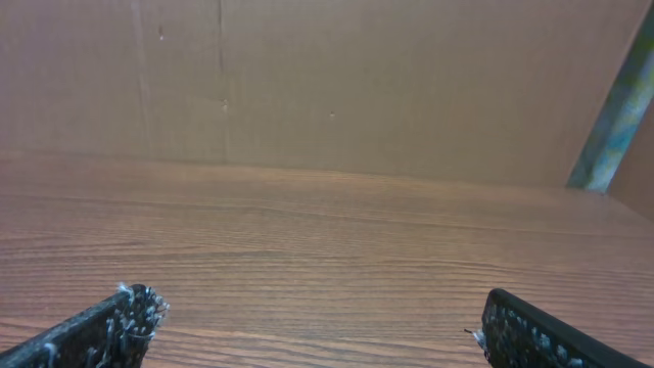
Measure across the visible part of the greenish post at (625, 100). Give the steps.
Physical span ≈ 7.5 cm
Endpoints: (609, 93), (647, 111)
Span in pixels = √((647 - 609)² + (111 - 93)²) = 42 px
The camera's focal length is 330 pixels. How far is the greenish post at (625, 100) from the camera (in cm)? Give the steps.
Depth = focal length × physical span / span in pixels = 330 × 7.5 / 42 = 58.9 cm
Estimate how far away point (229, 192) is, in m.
0.534
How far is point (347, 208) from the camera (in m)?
0.515
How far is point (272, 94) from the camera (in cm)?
57.9
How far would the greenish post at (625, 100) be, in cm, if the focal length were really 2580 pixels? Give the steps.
Depth = focal length × physical span / span in pixels = 2580 × 7.5 / 42 = 460.7 cm
